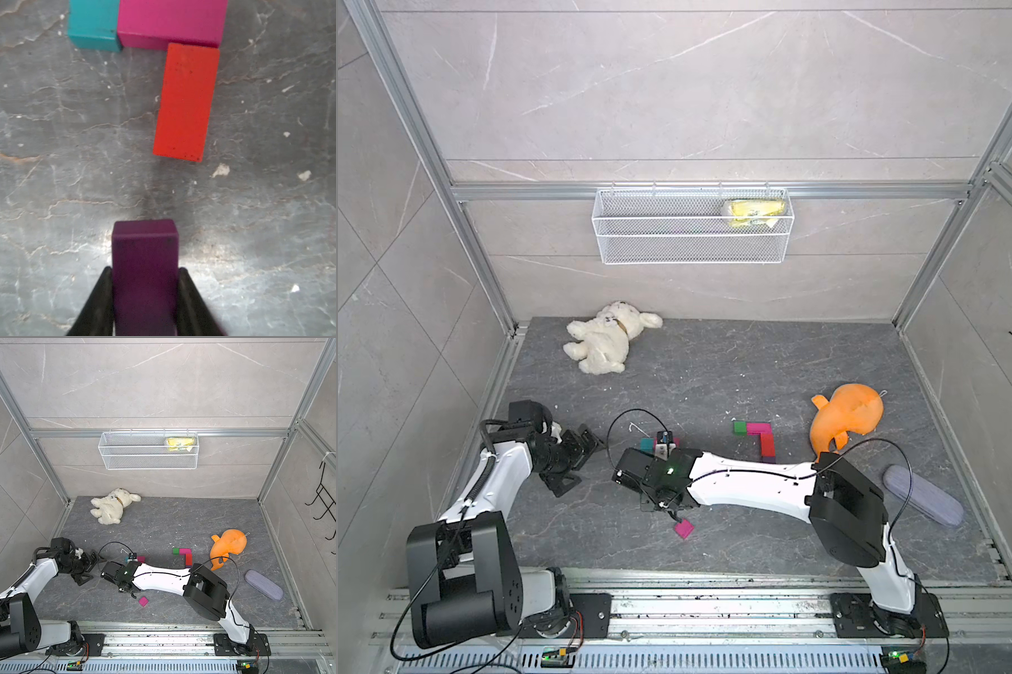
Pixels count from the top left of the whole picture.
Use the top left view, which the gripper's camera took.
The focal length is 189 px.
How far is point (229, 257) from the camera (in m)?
0.13
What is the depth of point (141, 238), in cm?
7.8
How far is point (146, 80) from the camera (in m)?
0.12
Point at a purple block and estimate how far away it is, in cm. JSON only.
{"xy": [146, 256], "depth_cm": 7.8}
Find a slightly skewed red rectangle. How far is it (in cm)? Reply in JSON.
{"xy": [184, 102], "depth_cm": 10.9}
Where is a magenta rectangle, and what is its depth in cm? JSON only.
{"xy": [171, 20], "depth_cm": 10.7}
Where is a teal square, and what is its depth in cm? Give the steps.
Position in the image: (93, 25)
Endpoints: (67, 26), (116, 26)
Apparent span = 116 − 67 = 49 px
True span ≈ 2.9 cm
Distance = focal length × true span / apparent span = 189 × 2.9 / 49 = 11.2 cm
